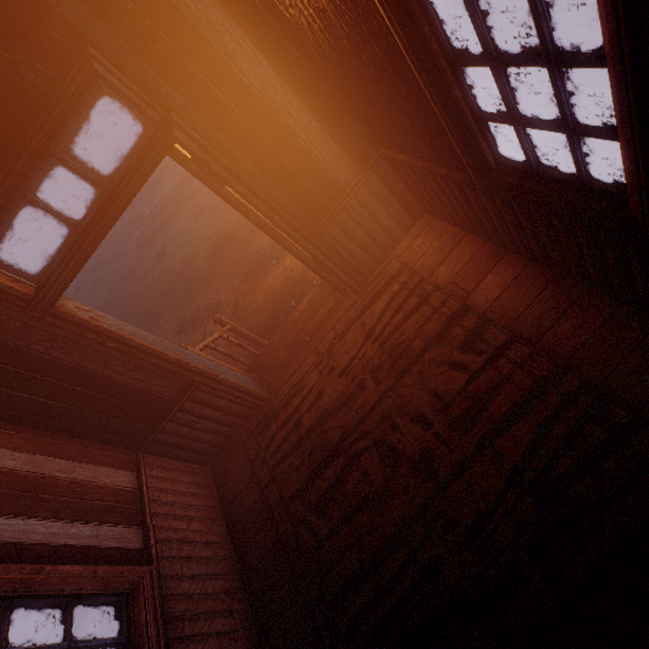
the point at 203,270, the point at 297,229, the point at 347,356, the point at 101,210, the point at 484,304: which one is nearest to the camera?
the point at 101,210

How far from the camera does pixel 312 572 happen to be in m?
3.05

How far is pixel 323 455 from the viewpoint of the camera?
351 centimetres

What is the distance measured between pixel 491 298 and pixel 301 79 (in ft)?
7.38

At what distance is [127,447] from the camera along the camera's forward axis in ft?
13.2

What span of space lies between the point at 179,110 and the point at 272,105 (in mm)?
672

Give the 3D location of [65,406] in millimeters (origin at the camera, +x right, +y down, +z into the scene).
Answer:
(-2242, 725, 3531)

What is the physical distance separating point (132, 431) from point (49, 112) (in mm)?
2741

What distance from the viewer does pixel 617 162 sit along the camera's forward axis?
3856 mm

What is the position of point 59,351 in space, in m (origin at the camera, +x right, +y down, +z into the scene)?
(-2.12, 0.23, 3.28)

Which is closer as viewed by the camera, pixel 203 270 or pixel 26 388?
pixel 26 388

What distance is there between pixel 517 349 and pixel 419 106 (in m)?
1.78

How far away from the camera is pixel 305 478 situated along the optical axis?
11.6ft

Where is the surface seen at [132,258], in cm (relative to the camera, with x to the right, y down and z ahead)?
(-673, -231, 1435)

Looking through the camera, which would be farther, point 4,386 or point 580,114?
point 580,114

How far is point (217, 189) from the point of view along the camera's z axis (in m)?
3.27

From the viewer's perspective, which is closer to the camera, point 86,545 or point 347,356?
point 86,545

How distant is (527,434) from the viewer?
2.46 metres

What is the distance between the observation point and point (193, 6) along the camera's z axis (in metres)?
2.59

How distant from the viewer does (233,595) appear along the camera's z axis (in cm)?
334

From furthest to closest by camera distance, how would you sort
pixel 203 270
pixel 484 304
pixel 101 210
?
1. pixel 203 270
2. pixel 484 304
3. pixel 101 210

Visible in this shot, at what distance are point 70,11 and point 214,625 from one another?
4201 mm

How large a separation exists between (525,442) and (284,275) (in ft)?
17.8
